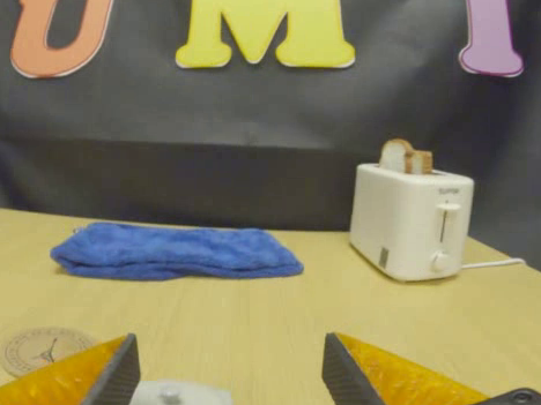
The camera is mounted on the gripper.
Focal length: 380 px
Need depth of point column 510, row 382 from the camera.

25.2 cm

What's the distance from my viewpoint to point column 9, row 72?

73.8 cm

Depth estimate for point column 362, row 91, please.

69.2 cm

Tell me how far into the scene point column 15, row 167 sits, measured from the camera.

78.0 cm

distance camera point column 201, row 181

76.5 cm

